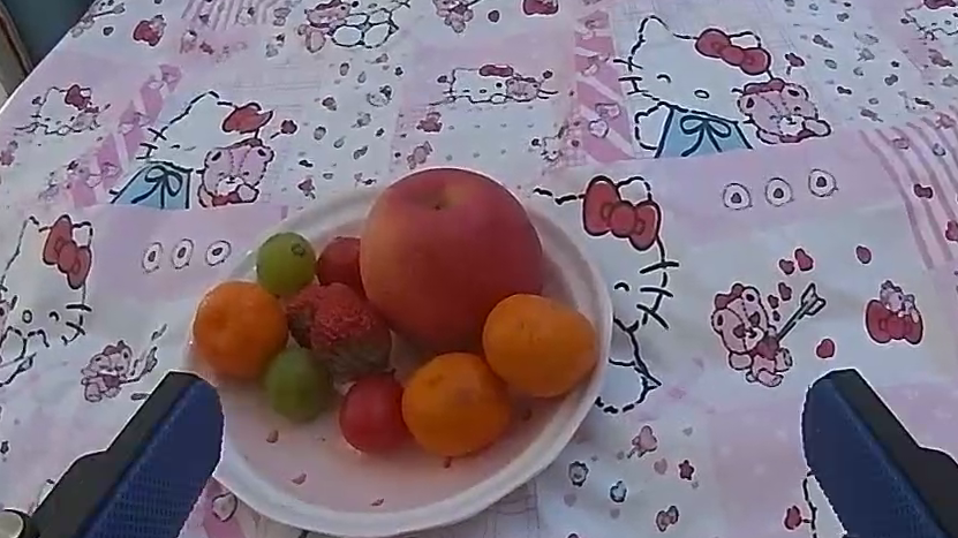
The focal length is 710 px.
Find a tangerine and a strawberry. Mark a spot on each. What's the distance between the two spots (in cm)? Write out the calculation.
Tangerine: at (453, 406), depth ≈ 26.3 cm
Strawberry: at (331, 317), depth ≈ 29.9 cm
Gap across the image ≈ 6.2 cm
Depth gap = 29.9 - 26.3 = 3.6 cm
Distance = sqrt(gap across the image^2 + depth gap^2) = sqrt(6.2^2 + 3.6^2) = 7.2 cm
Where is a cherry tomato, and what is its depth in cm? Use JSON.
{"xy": [369, 406], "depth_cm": 28.0}
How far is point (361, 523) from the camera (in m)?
0.237
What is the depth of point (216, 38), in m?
0.544
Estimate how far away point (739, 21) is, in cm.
45.3
